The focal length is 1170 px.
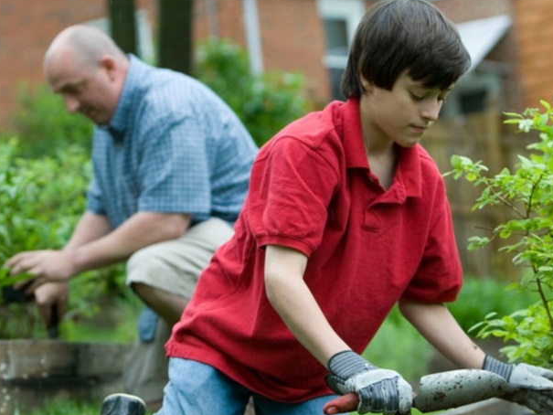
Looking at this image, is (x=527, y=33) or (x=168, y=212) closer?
(x=168, y=212)

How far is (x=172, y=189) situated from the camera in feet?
16.4

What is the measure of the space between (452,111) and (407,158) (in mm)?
17768

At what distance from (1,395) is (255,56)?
42.9 ft

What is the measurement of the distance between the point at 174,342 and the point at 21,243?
2.12 meters

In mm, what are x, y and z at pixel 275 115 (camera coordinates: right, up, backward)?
(-14, 990, -12742)

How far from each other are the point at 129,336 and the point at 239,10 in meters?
9.23

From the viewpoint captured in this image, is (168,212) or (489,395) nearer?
(489,395)

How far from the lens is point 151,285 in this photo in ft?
16.1

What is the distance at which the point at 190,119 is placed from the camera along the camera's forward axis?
16.4 ft

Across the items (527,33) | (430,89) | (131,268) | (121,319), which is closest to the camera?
(430,89)

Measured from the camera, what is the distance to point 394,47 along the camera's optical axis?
3154 millimetres

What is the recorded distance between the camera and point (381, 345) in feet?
29.9

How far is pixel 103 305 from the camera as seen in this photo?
9231 mm

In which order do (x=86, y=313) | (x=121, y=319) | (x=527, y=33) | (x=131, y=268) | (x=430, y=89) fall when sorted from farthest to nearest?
(x=527, y=33) → (x=121, y=319) → (x=86, y=313) → (x=131, y=268) → (x=430, y=89)

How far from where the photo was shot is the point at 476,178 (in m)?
3.65

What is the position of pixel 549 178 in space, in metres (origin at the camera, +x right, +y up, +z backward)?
(0.79, 0.08, -3.50)

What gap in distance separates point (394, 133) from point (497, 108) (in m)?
15.9

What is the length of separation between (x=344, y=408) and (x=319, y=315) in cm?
25

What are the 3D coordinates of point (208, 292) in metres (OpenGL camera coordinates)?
(-0.21, -0.26, -3.66)

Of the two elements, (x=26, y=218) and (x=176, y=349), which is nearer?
(x=176, y=349)

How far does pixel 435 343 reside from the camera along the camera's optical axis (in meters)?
3.68

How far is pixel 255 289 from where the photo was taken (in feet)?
11.4
